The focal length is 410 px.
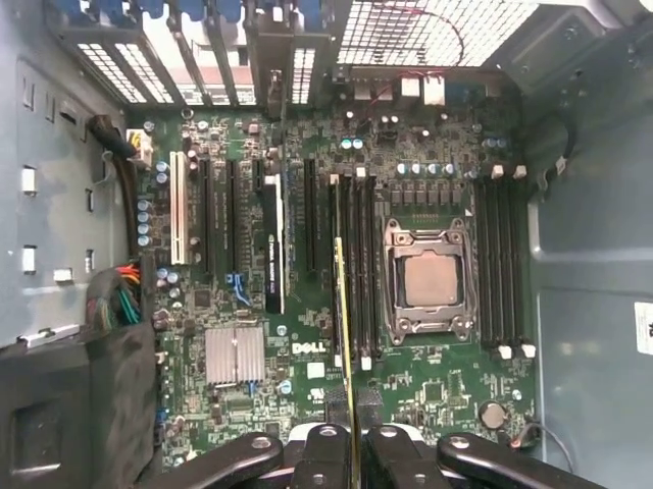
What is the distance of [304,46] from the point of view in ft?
0.768

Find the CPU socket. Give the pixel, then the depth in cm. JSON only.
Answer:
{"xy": [428, 280], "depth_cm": 32.9}

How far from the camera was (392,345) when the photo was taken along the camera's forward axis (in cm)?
33.1

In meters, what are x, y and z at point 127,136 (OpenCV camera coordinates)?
(-0.143, -0.083, 0.291)

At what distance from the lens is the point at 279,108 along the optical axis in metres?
0.296

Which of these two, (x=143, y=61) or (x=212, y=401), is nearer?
(x=143, y=61)

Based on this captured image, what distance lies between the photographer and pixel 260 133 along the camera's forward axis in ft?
1.074

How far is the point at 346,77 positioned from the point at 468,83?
0.103m

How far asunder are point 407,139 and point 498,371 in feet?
0.691

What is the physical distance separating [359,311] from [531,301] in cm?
14.9

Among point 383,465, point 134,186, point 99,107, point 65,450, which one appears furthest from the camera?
point 134,186

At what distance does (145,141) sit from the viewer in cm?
30.0

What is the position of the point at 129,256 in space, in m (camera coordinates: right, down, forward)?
(-0.150, 0.004, 0.308)

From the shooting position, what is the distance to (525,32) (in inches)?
10.19

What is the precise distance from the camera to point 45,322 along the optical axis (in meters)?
0.203

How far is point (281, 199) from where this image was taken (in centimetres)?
25.6

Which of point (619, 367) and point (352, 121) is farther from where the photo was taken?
point (352, 121)

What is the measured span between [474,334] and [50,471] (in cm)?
29.7
